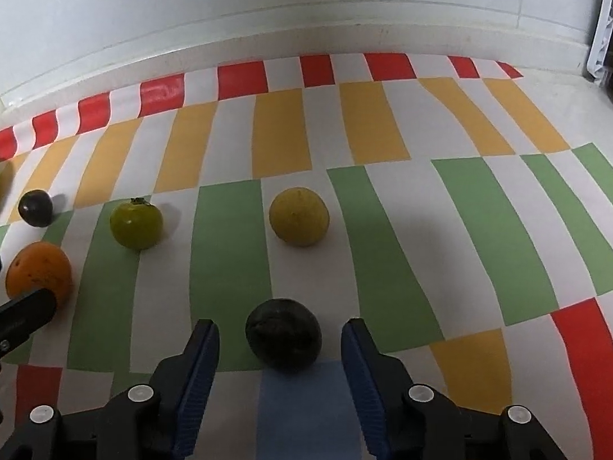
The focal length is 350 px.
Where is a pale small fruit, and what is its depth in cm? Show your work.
Location: (298, 214)
Opposite edges: (285, 189), (312, 244)
Apparent size = √((312 - 285)² + (244 - 189)²) = 61 px
Physical size ≈ 2.9 cm
Depth = focal length · physical size / apparent size = 350 · 2.9 / 61 = 16.6 cm
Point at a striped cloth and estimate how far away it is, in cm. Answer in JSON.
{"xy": [494, 255], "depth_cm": 15.4}
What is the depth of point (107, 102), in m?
0.287
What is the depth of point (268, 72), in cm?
28.3
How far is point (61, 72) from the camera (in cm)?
27.6
